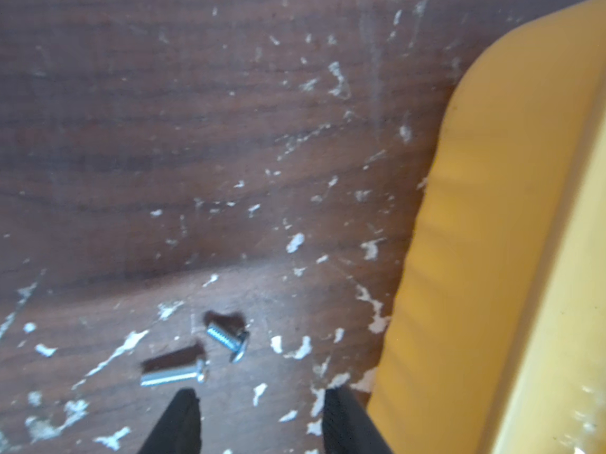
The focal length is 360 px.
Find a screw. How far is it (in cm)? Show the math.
Location: (195, 371)
Endpoints: (143, 373), (206, 369)
Apparent span = √((206 − 143)² + (373 − 369)²) = 63 px
True span ≈ 2.3 cm
Distance from the camera = focal length × true span ÷ apparent span = 360 × 2.3 ÷ 63 = 13.1 cm
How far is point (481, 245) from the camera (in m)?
0.10
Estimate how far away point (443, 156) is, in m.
0.12
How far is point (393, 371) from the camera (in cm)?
13.2
